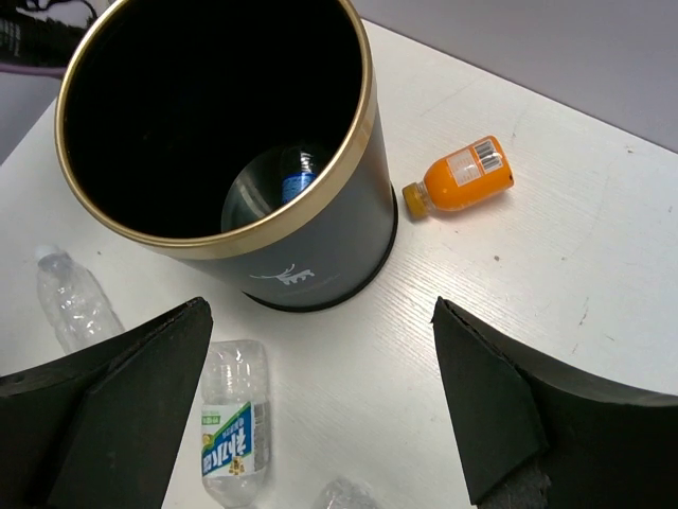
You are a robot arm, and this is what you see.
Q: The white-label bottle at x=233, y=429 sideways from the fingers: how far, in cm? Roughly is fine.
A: About 10 centimeters to the left, I think.
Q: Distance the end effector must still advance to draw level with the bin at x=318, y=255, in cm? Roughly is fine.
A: About 13 centimeters along the axis.
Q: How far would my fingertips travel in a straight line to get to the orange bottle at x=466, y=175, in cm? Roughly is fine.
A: It measures 35 centimeters.
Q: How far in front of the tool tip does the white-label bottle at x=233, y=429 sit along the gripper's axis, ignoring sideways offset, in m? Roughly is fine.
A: 0.05 meters or so.
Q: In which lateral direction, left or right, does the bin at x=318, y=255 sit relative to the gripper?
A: I'd say left.
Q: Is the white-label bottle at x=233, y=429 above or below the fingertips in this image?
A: In the image, the white-label bottle at x=233, y=429 is below the fingertips.
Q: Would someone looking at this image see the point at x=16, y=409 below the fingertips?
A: Yes.
